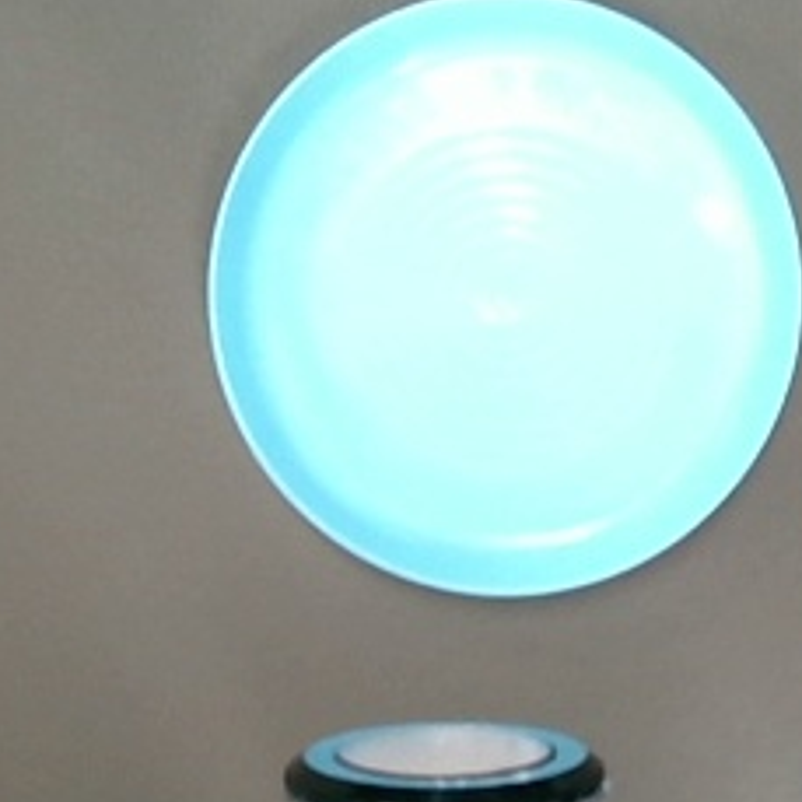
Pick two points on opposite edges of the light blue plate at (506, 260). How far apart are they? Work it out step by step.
Real size: about 18.5 cm
Opposite edges: (211, 295), (800, 295)
Apparent size = 800 - 211 = 589 px
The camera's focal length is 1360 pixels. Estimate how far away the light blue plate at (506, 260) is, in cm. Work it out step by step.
Depth = focal length * real size / apparent size = 1360 * 18.5 / 589 = 42.7 cm
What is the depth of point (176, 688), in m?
0.460
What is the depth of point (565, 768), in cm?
14.0
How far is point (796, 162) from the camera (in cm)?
43.7
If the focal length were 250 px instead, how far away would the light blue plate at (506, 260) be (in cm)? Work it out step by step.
Depth = focal length * real size / apparent size = 250 * 18.5 / 589 = 7.9 cm
